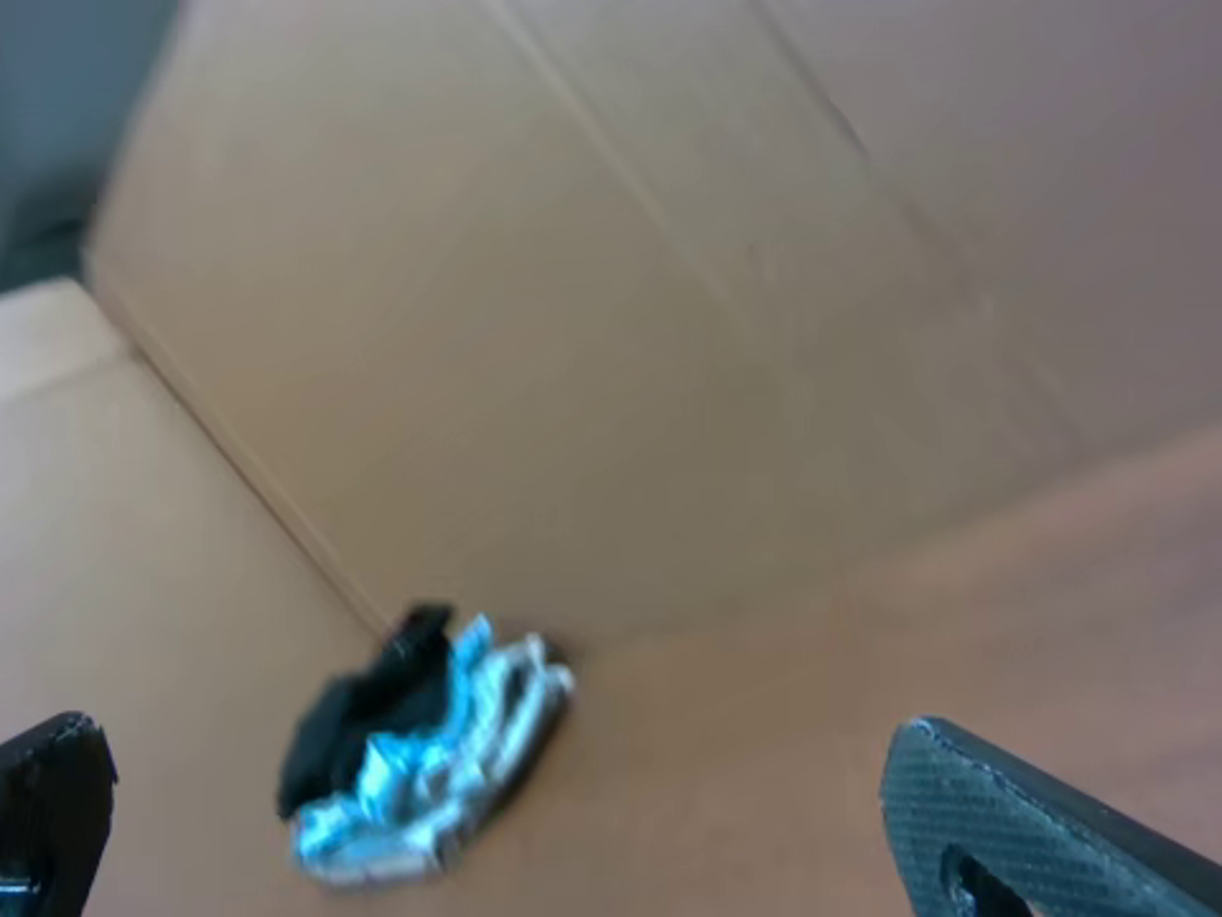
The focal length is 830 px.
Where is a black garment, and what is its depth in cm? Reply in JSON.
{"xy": [388, 699], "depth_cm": 78.8}
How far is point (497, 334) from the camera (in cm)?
76.1
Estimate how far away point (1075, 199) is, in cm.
48.9
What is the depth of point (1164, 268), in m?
0.482
